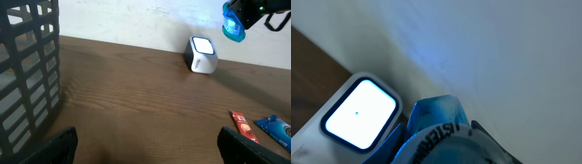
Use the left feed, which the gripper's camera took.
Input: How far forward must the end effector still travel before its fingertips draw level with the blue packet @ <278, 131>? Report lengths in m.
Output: Approx. 0.161m.
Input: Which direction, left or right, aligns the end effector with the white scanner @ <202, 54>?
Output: Going by the photo, right.
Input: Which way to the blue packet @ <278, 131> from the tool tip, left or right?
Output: From what I can see, right.
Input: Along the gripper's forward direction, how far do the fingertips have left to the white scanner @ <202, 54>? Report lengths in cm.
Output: That'd be 39.9cm.
